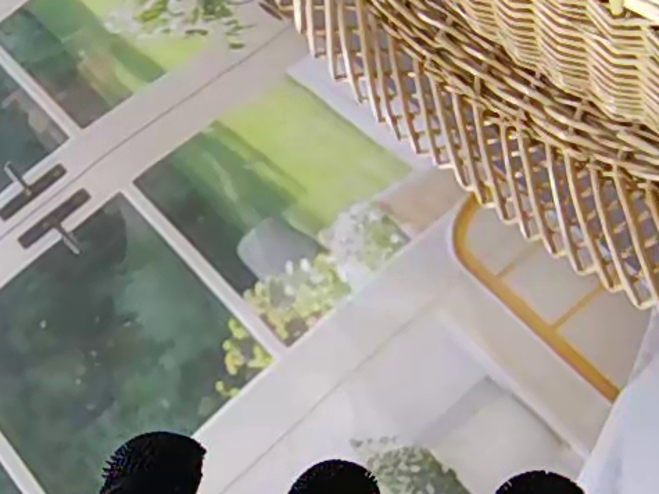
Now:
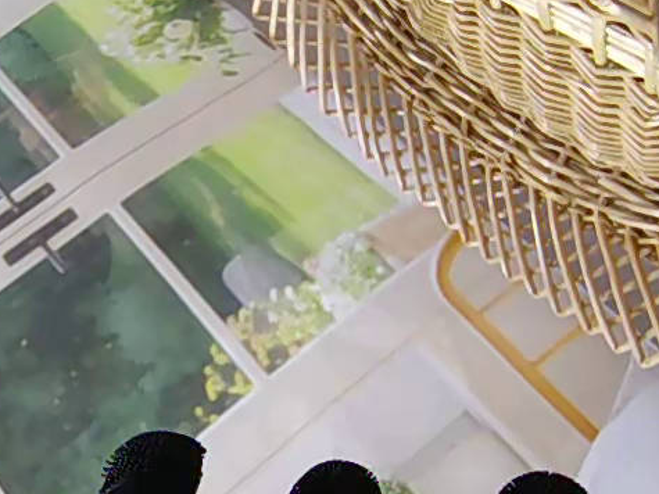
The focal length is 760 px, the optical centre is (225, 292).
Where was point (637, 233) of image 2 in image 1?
[658, 187]
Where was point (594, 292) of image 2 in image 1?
[615, 248]
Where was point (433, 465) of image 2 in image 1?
[455, 430]
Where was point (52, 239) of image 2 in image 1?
[65, 220]
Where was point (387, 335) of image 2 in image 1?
[405, 302]
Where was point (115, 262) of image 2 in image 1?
[131, 242]
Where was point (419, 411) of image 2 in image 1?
[440, 377]
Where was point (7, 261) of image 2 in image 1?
[22, 244]
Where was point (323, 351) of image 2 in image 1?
[341, 322]
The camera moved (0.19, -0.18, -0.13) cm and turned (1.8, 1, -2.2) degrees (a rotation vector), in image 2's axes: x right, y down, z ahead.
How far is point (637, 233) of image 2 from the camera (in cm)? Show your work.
In image 1: (658, 187)
Lens distortion: small
Without the rotation = (658, 187) rotated by (-1.8, -1, 2.2) degrees = (642, 228)
Parallax in x = 642 - 637 = 5 px, too small to triangulate
Depth ≈ 33.5 cm
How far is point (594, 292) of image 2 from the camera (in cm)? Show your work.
In image 1: (615, 248)
Lens distortion: small
Without the rotation = (615, 248) rotated by (-1.8, -1, 2.2) degrees = (599, 287)
Parallax in x = 599 - 594 = 5 px, too small to triangulate
Depth ≈ 34.2 cm
